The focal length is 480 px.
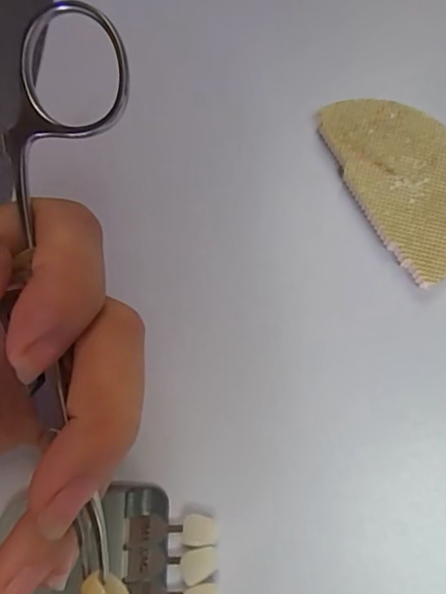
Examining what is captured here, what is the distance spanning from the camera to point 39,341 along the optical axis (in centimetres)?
10.5

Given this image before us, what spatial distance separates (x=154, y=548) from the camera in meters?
0.160

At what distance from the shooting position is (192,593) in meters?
0.152

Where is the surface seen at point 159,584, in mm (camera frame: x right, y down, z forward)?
(-15, 81, 158)

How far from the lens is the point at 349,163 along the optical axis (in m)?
0.166

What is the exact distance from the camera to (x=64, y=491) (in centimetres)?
10.6

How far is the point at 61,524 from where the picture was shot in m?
0.108

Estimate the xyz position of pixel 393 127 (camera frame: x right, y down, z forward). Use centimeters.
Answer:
(6.6, -6.5, 16.7)

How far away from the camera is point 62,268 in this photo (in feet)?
0.356

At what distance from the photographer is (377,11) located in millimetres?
215

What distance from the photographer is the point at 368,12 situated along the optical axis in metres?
0.220
